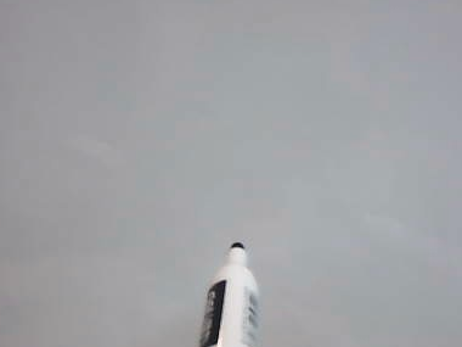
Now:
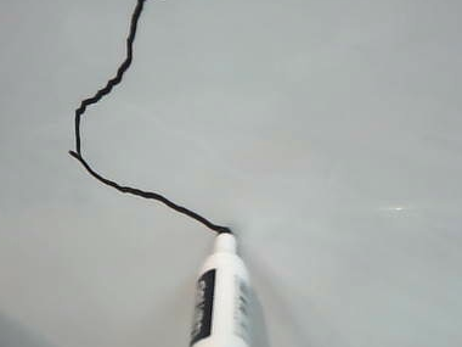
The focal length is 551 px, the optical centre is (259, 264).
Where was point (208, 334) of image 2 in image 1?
moved
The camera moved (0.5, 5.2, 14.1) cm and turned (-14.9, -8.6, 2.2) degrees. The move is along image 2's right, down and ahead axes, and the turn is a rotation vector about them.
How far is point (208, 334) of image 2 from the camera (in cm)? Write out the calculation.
Match in image 1: it moved, so can't triangulate
Estimated depth ≈ 12.8 cm
